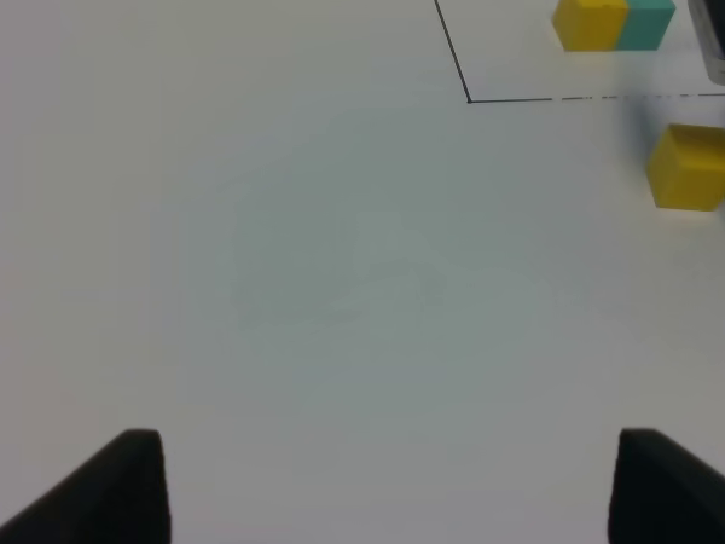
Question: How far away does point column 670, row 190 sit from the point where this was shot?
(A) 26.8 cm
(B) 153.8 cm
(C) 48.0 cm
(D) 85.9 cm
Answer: (C) 48.0 cm

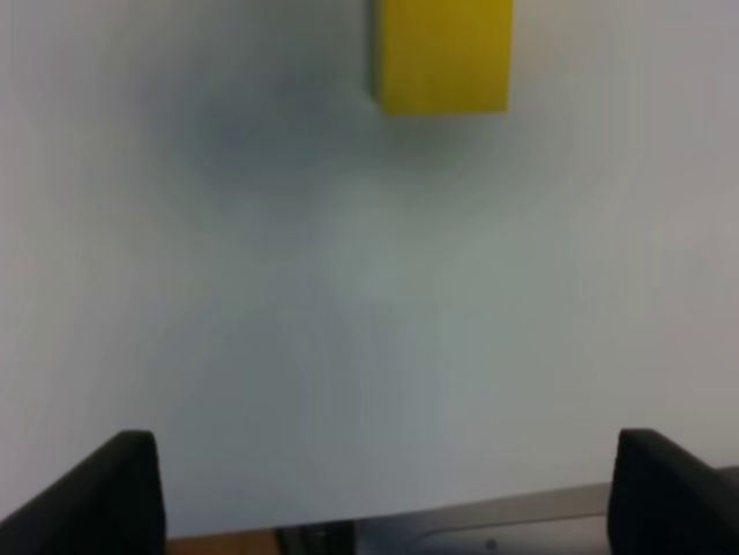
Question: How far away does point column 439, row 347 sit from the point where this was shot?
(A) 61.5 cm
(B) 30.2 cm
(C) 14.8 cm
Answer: (B) 30.2 cm

